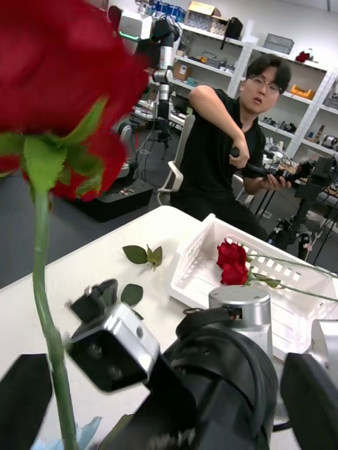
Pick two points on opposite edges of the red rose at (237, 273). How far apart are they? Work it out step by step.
Real size ≈ 6.1 cm
Opposite edges: (222, 273), (247, 273)
Apparent size = 247 - 222 = 25 px
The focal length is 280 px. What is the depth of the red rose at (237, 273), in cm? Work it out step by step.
Distance from the camera = focal length · real size / apparent size = 280 · 6.1 / 25 = 68.3 cm
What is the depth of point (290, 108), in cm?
475.7
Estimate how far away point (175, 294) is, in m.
0.59
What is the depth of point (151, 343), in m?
0.16
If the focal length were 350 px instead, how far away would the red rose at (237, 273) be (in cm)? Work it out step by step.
Distance from the camera = focal length · real size / apparent size = 350 · 6.1 / 25 = 85.4 cm
